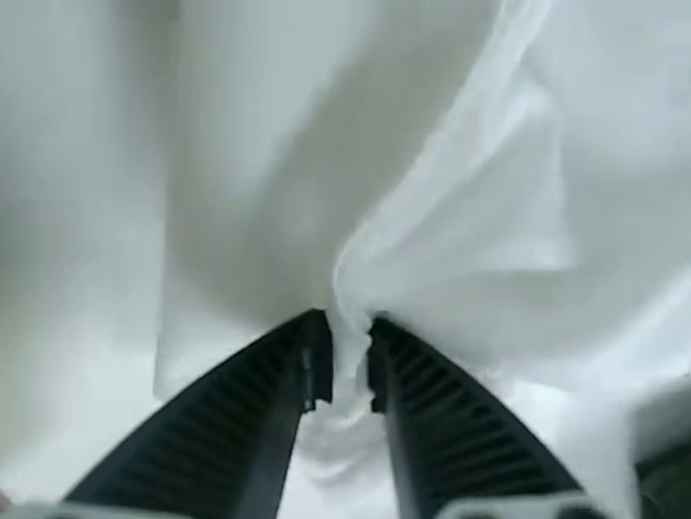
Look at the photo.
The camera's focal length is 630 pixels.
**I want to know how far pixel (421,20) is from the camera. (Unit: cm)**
Approx. 12.6cm

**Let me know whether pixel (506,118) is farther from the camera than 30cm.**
No

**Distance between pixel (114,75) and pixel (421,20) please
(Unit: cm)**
Approx. 6.1cm

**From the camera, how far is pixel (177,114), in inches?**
Approx. 4.9in

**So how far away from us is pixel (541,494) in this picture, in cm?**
Approx. 8.3cm

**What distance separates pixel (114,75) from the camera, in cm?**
Approx. 11.9cm

